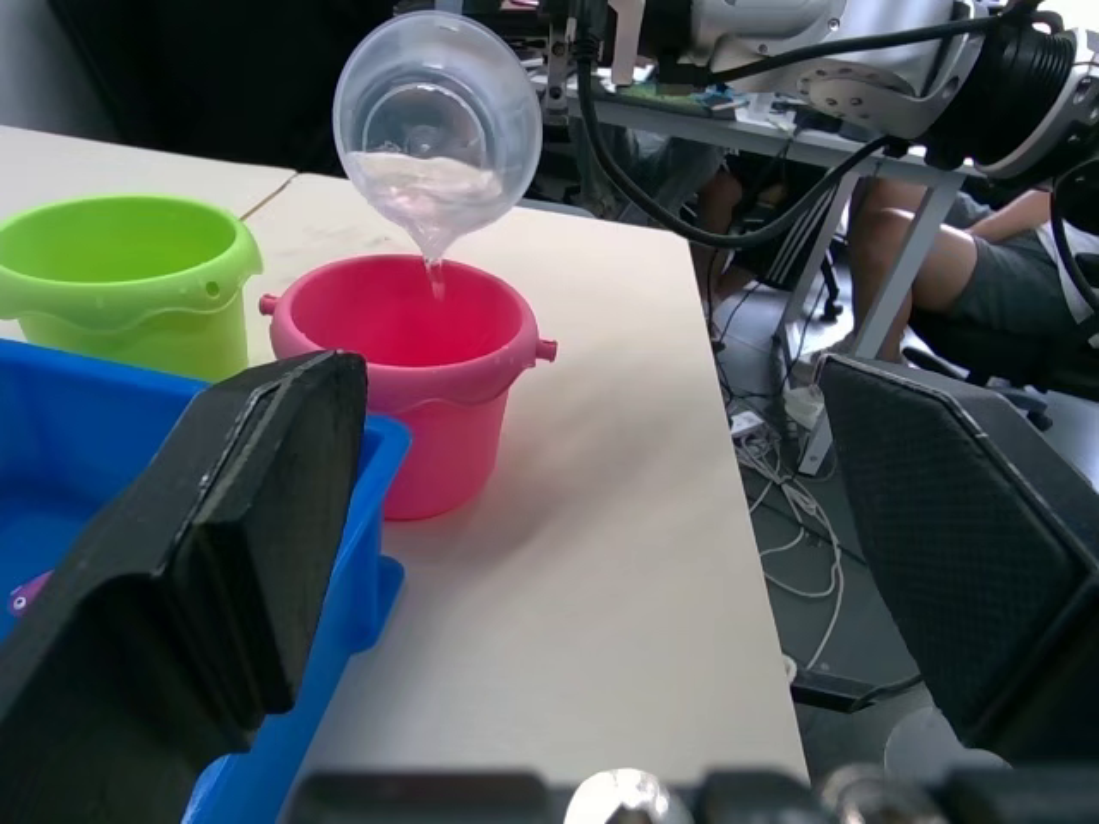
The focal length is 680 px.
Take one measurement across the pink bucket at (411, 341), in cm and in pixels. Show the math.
Real size ≈ 11.8 cm
Endpoints: (354, 258), (494, 464)
Size in the image = √((494 − 354)² + (464 − 258)²) = 249 px
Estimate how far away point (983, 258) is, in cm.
125.9
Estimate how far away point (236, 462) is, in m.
0.06
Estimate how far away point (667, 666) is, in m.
0.27
